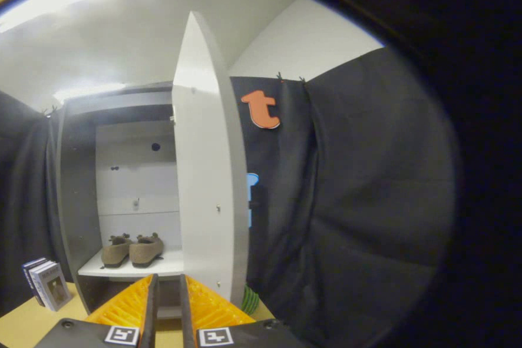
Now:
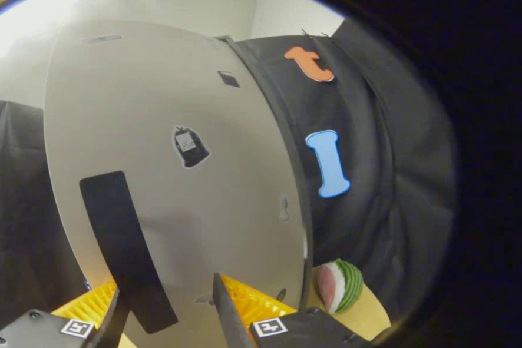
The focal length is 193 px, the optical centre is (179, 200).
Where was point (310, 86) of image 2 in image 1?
[254, 130]
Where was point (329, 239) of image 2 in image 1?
hidden
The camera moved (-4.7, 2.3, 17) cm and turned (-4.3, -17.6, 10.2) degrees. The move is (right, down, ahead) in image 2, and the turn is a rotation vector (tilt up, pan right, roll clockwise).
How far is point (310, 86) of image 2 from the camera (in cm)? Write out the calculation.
In image 1: (254, 130)
Lens distortion: too large to triangulate
Depth ≈ 56.1 cm
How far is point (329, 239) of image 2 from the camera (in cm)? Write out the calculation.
In image 1: hidden, so can't triangulate
Depth ≈ 68.1 cm
